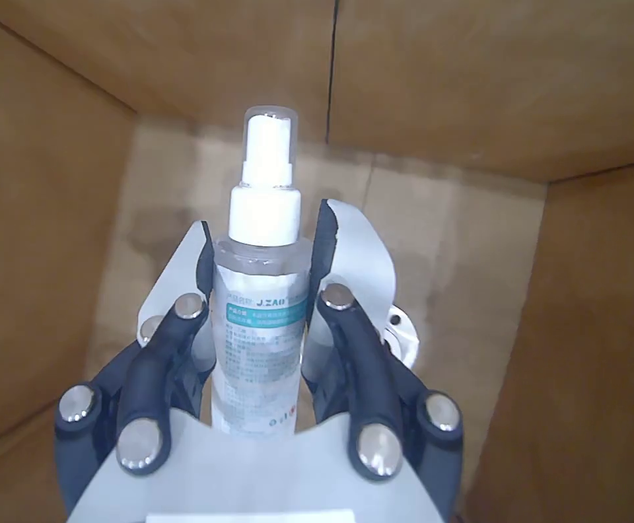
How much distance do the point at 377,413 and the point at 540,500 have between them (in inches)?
6.64

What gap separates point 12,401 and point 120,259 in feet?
0.35

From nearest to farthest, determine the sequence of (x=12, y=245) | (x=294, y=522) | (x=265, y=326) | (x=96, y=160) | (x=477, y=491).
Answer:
(x=294, y=522) → (x=265, y=326) → (x=12, y=245) → (x=96, y=160) → (x=477, y=491)

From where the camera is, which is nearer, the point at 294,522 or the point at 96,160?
the point at 294,522

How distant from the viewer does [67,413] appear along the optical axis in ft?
0.20

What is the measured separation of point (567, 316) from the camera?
0.18 meters

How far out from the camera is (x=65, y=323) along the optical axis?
196mm

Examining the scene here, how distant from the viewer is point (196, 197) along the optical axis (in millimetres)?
212

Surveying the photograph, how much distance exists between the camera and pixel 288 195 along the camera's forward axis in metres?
0.11

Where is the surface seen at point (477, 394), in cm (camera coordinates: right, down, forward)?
(10.4, 8.7, 22.8)

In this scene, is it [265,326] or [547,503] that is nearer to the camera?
[265,326]

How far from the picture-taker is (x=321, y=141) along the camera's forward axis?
0.20m

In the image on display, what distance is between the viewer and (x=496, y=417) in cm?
22.4

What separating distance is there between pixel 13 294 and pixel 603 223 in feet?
1.01

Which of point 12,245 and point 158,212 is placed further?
point 158,212

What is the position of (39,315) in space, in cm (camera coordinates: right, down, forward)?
(-17.1, 3.6, 17.4)

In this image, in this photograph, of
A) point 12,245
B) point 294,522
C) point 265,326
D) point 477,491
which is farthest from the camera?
point 477,491

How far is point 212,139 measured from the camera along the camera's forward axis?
0.680 ft

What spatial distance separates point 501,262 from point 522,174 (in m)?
0.06

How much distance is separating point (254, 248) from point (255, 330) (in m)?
0.03

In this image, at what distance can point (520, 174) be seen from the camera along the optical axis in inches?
7.87

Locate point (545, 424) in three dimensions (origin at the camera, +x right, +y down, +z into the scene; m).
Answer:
(0.118, 0.085, 0.181)

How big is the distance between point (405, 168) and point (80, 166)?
20.8cm
